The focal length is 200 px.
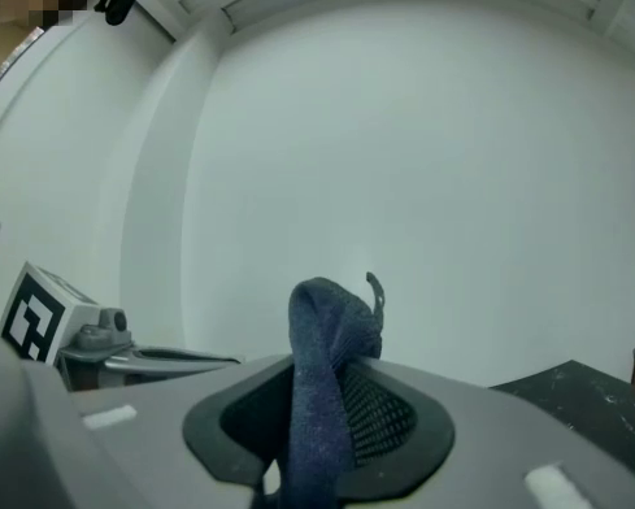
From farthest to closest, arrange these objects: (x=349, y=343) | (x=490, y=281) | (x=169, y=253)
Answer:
(x=169, y=253), (x=490, y=281), (x=349, y=343)

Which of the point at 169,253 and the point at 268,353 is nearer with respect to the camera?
the point at 268,353

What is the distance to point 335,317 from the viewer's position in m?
0.10

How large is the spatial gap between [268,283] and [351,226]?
0.24 meters

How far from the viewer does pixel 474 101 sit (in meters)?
0.37

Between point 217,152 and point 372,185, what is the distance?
532 millimetres

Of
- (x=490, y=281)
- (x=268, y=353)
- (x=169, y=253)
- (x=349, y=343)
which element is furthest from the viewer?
(x=169, y=253)

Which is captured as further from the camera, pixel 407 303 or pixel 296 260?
pixel 296 260

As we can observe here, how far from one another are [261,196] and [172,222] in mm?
323

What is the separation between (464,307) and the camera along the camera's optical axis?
0.33m

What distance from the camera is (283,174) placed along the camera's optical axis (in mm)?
501

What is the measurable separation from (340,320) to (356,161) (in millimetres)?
443

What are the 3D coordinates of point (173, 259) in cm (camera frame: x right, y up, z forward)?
(-45.2, -1.2, 53.7)

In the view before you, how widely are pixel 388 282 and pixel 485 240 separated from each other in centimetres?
22.8

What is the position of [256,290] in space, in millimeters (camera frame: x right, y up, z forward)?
(-152, -88, 471)

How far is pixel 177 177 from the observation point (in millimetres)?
574

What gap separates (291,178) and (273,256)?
0.21m

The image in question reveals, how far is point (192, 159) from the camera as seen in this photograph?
0.63m

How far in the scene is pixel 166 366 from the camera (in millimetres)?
101

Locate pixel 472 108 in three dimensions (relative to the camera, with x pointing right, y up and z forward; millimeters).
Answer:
(414, 400, 374)

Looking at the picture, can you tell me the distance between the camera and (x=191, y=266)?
0.55 metres

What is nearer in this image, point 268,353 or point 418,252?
point 418,252

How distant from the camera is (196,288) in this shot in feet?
1.74
